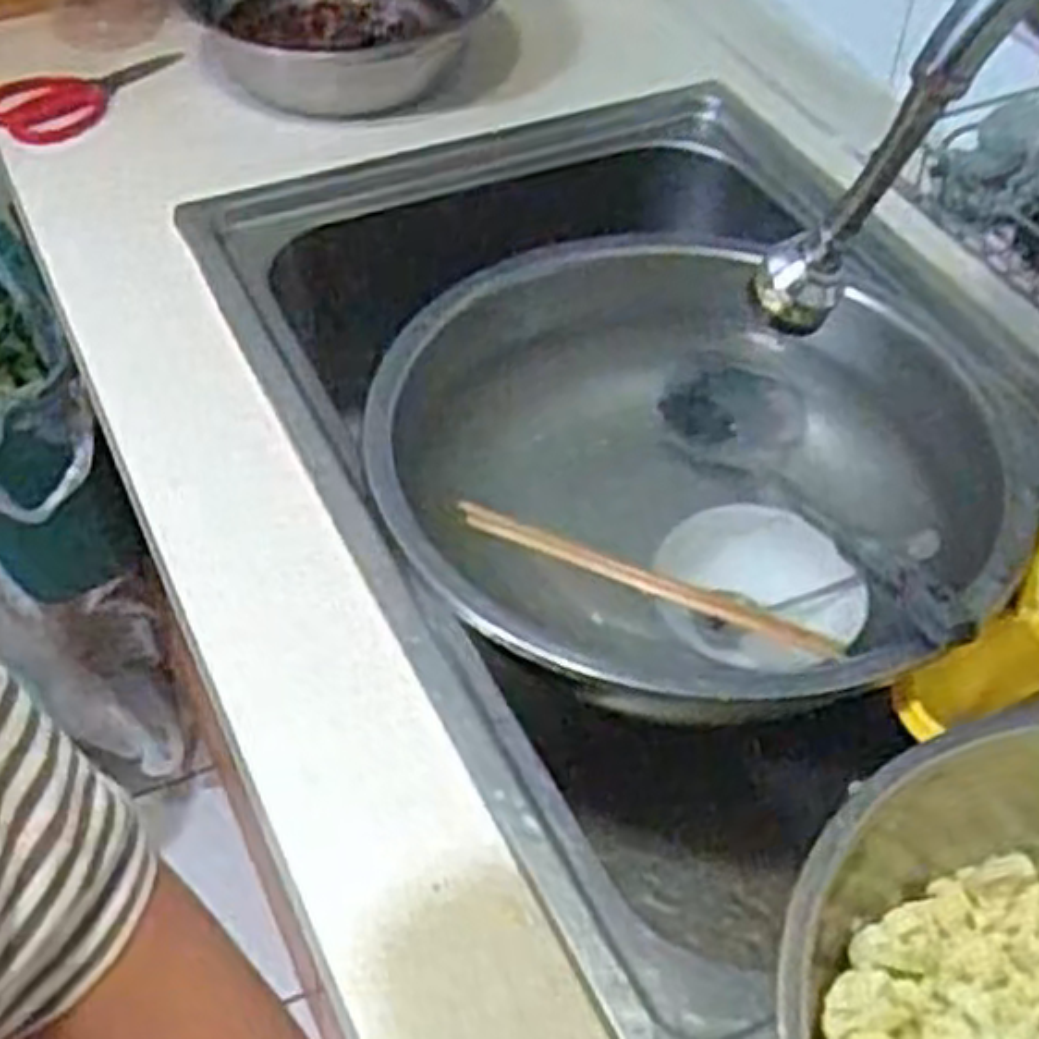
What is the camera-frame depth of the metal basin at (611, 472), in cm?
82.2
